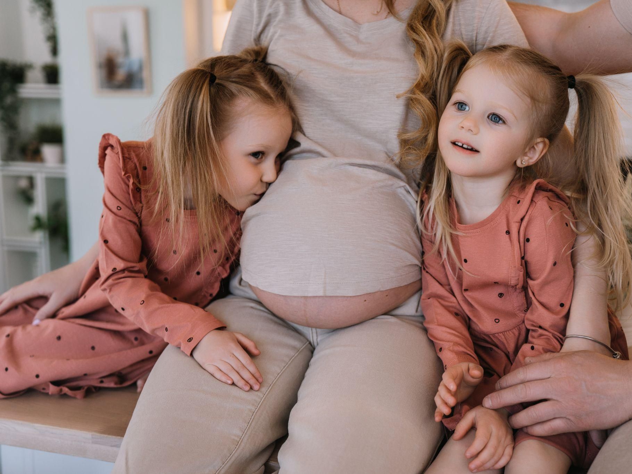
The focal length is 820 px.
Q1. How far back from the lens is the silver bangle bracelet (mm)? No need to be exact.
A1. ~957mm.

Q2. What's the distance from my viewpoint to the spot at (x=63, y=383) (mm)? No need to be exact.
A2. ~1075mm.

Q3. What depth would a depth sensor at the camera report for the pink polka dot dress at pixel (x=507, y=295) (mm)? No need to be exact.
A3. ~1003mm.

